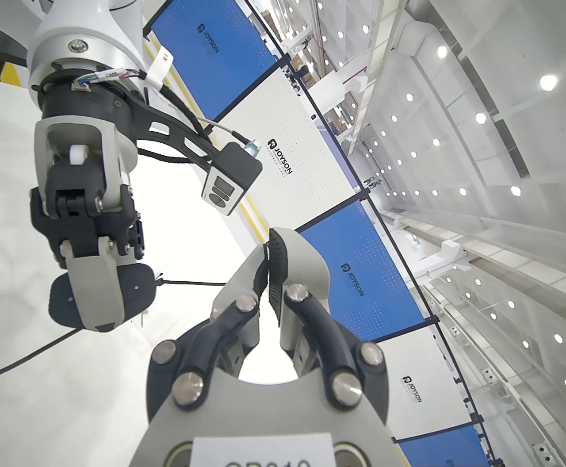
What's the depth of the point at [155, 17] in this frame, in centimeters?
141.9 centimeters.
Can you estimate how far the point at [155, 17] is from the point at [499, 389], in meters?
It's about 7.387 meters.
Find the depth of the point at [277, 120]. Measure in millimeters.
That's 1437 millimeters.
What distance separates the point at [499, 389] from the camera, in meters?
About 3.795 meters.
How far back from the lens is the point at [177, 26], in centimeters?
Roughly 144.0 centimeters.
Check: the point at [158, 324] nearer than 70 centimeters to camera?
yes
